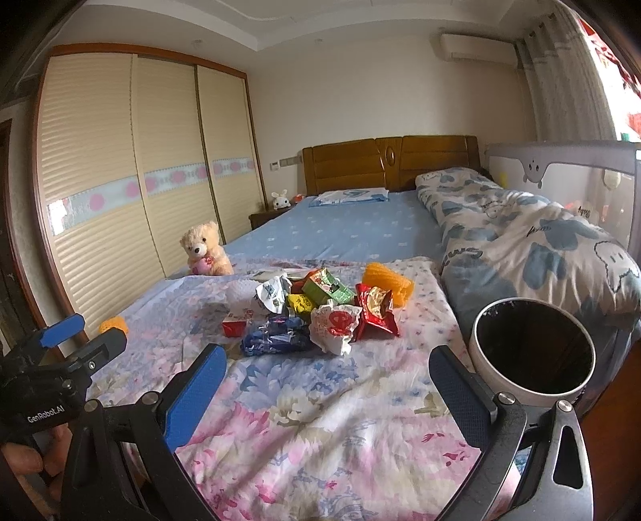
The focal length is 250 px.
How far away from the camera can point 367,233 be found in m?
1.098

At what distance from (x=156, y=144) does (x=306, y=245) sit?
4.742 feet

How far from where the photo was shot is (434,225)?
1.099 m

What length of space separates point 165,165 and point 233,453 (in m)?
1.949

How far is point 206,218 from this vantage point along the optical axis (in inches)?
75.94

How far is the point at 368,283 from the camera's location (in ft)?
1.301

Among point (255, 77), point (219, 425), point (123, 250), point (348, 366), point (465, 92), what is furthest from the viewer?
point (255, 77)

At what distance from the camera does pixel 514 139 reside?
5.252 ft

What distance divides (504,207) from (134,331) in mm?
1371

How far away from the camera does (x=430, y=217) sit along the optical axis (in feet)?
4.069

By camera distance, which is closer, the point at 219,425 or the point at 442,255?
the point at 219,425

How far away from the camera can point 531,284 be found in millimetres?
328

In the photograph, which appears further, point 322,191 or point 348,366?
point 322,191

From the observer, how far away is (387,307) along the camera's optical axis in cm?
34.0

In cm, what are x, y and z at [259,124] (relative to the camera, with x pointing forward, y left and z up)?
(236.7, 76.7, 171.8)

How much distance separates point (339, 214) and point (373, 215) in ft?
0.807

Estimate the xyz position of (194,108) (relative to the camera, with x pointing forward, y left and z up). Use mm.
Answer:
(1577, 1166, 1466)
